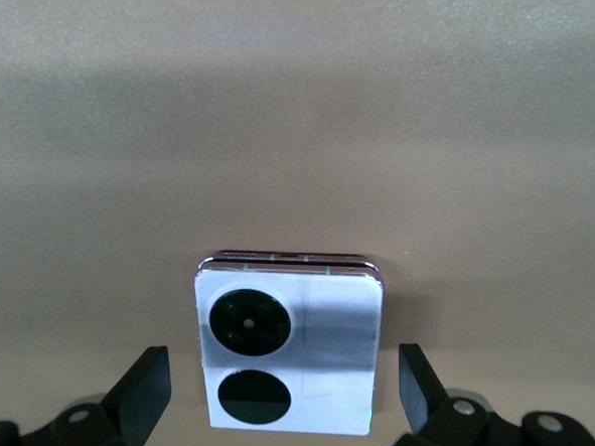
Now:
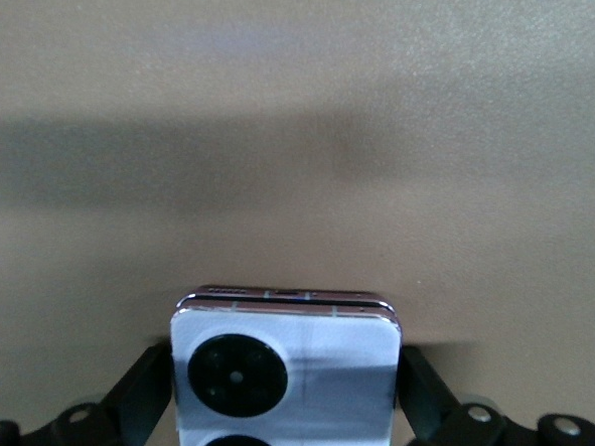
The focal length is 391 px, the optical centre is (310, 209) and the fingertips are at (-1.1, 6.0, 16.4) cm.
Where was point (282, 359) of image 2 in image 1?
[286, 309]
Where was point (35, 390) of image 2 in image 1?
[82, 328]
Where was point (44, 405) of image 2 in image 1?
[90, 341]
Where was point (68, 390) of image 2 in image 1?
[111, 329]
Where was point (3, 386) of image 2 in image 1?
[55, 324]
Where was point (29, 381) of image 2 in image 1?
[77, 321]
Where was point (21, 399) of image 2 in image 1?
[70, 336]
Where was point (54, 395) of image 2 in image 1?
[100, 332]
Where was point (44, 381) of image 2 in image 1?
[89, 321]
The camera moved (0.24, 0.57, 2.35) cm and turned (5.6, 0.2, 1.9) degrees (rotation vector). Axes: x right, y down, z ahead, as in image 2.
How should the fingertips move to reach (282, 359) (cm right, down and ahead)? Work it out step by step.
Match in image 1: (286, 309)
Lens distortion: small
Without the rotation = (286, 309) rotated by (-5.6, -0.2, -1.9) degrees = (288, 352)
Disparity in y = 352 - 359 = -7 px, too small to triangulate
Depth by eye ≈ 11.9 cm
Right of the camera = (x - centre x) · depth / focal length = (282 - 310) · 11.9 / 391 = -0.9 cm
Down from the camera = (y - centre y) · depth / focal length = (359 - 209) · 11.9 / 391 = 4.6 cm
Offset = (right, down, depth) - fingertips = (-0.9, 4.6, 11.9) - (-1.1, 6.0, 16.4) = (0.2, -1.4, -4.5) cm
Is that point where the fingertips would close? no
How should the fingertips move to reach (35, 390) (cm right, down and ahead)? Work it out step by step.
Match in image 1: (82, 328)
Lens distortion: small
Without the rotation = (82, 328) rotated by (-5.6, -0.2, -1.9) degrees = (77, 379)
Disparity in x = 77 - 35 = 42 px
Pixels from centre = 77 - 310 = -233 px
Depth = (focal length · move right - pixels from centre · move ahead) / disparity = (391 · 0.24 - (-233) · 2.35) / 42 = (93.84 - (-547.55)) / 42 = 641.39 / 42 = 15.3 cm
Right of the camera = (x - centre x) · depth / focal length = (35 - 310) · 15.3 / 391 = -10.8 cm
Down from the camera = (y - centre y) · depth / focal length = (390 - 209) · 15.3 / 391 = 7.1 cm
Offset = (right, down, depth) - fingertips = (-10.8, 7.1, 15.3) - (-1.1, 6.0, 16.4) = (-9.7, 1.1, -1.1) cm
Is that point where the fingertips would close? no
